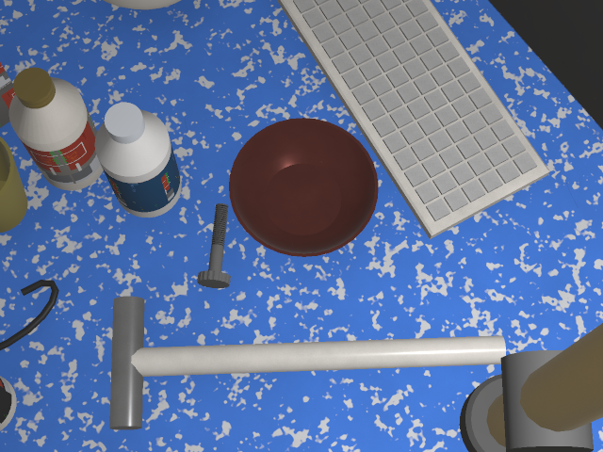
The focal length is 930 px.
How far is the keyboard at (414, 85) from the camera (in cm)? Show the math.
Physical size ≈ 13.1 cm
Endpoints: (356, 123), (467, 52)
Size in pixels = √((467 - 356)² + (123 - 52)²) = 132 px
Depth = focal length × physical size / size in pixels = 930 × 13.1 / 132 = 92.3 cm
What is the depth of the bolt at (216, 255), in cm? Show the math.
Physical size ≈ 7.7 cm
Endpoints: (212, 287), (223, 203)
Size in pixels = √((223 - 212)² + (287 - 203)²) = 85 px
Depth = focal length × physical size / size in pixels = 930 × 7.7 / 85 = 84.2 cm
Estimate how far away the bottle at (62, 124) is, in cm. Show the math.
Physical size ≈ 5.9 cm
Endpoints: (24, 144), (88, 112)
Size in pixels = √((88 - 24)² + (144 - 112)²) = 72 px
Depth = focal length × physical size / size in pixels = 930 × 5.9 / 72 = 76.2 cm
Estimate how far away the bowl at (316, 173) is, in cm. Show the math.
Physical size ≈ 13.1 cm
Endpoints: (252, 237), (354, 136)
Size in pixels = √((354 - 252)² + (237 - 136)²) = 144 px
Depth = focal length × physical size / size in pixels = 930 × 13.1 / 144 = 84.6 cm
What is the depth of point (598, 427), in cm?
79.3
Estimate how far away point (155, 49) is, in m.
0.906
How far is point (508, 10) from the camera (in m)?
1.266
